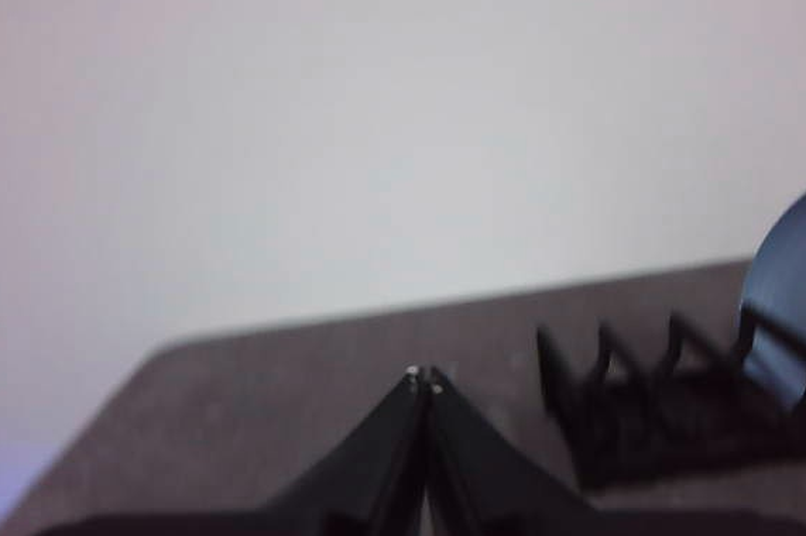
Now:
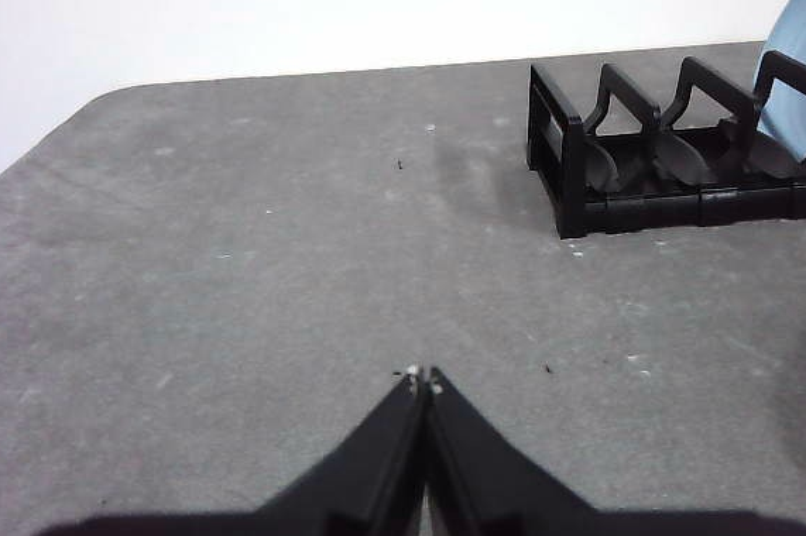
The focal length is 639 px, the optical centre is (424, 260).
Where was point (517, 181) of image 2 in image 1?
[536, 428]
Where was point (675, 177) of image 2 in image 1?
[679, 426]
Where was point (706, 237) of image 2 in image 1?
[716, 489]
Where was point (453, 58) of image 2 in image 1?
[468, 293]
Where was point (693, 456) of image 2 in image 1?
out of view
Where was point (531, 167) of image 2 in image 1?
[547, 413]
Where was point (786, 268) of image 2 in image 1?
hidden
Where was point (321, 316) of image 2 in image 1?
out of view
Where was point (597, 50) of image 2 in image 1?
[597, 278]
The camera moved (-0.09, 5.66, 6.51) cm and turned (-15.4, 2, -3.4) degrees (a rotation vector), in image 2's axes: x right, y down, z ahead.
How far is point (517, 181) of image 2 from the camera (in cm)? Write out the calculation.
In image 1: (536, 428)
Lens distortion: small
With the camera's turn undone = (536, 428) rotated by (15.4, -2, 3.4) degrees = (505, 258)
Parallax in y = 258 - 181 = 77 px
Pixels from centre = 258 - 260 = -2 px
Depth = (focal length * move down - pixels from centre * move ahead) / parallax = (639 * 5.66 - (-2) * 6.51) / 77 = (3616.74 - (-13.02)) / 77 = 3629.76 / 77 = 47.1 cm
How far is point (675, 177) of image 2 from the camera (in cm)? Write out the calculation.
In image 1: (679, 426)
Lens distortion: small
With the camera's turn undone = (679, 426) rotated by (15.4, -2, 3.4) degrees = (640, 263)
Parallax in y = 263 - 177 = 86 px
Pixels from centre = 263 - 260 = 3 px
Depth = (focal length * move down - pixels from centre * move ahead) / parallax = (639 * 5.66 - 3 * 6.51) / 86 = (3616.74 - 19.53) / 86 = 3597.21 / 86 = 41.8 cm
